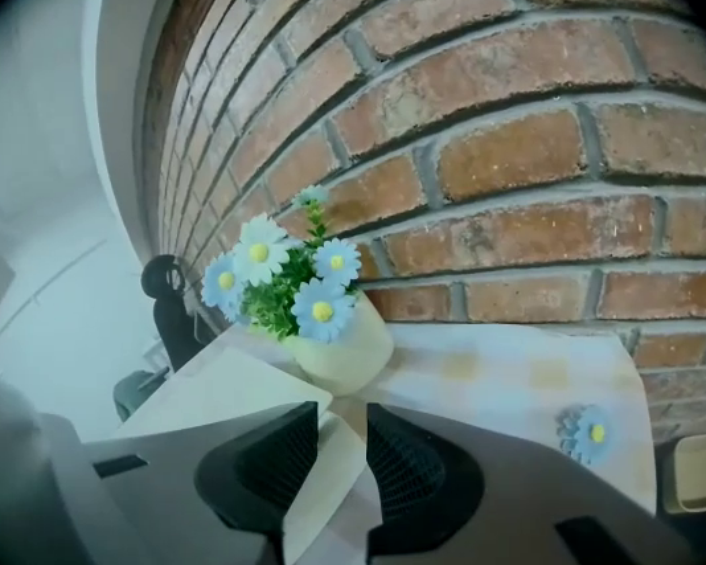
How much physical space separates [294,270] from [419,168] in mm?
125

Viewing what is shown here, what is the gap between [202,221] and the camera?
1.319 ft

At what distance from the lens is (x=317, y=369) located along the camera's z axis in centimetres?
17.0

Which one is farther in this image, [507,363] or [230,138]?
[230,138]

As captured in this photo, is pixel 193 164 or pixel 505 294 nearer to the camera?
pixel 505 294

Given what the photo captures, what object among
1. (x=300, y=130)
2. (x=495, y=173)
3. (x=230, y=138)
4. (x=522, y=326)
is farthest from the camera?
(x=230, y=138)

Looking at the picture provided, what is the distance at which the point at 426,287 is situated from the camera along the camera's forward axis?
0.20 metres

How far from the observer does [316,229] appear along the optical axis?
18.1 centimetres

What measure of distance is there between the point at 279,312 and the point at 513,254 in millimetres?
190

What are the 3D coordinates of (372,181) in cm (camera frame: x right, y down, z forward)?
(1.7, -9.0, 17.2)

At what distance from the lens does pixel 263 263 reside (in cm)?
10.1

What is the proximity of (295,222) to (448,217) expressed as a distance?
180 millimetres

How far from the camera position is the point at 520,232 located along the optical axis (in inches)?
4.97

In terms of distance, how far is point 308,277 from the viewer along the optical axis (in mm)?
146

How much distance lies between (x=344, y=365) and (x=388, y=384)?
0.05m

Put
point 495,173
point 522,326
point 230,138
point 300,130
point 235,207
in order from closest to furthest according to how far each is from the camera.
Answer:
point 495,173
point 522,326
point 300,130
point 230,138
point 235,207

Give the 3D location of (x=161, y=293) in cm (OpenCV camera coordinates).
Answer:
(-82.7, 2.5, 66.5)

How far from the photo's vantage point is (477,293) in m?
0.17

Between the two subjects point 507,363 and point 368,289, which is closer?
point 507,363

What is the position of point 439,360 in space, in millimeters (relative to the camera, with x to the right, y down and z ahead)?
(82, 72, 171)

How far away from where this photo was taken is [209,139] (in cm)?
24.9

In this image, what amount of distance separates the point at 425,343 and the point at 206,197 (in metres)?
0.46

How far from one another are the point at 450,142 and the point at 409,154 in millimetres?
32
